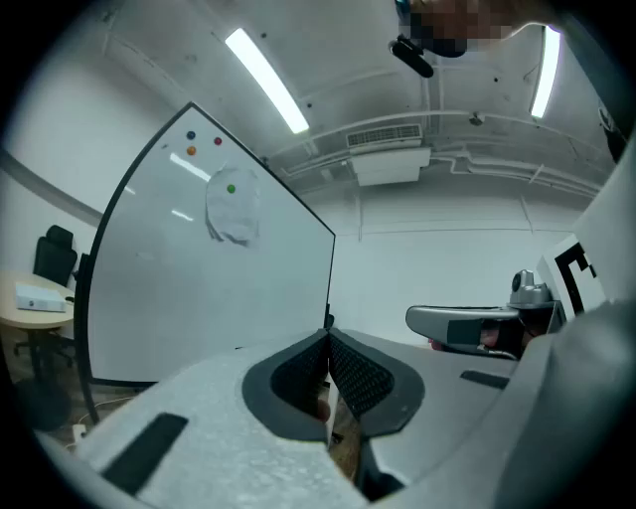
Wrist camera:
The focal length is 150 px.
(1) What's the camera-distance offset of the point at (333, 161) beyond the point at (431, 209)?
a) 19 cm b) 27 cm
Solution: b
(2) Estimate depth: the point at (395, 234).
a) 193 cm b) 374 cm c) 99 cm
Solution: a
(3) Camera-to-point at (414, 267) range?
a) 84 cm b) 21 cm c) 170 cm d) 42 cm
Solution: c
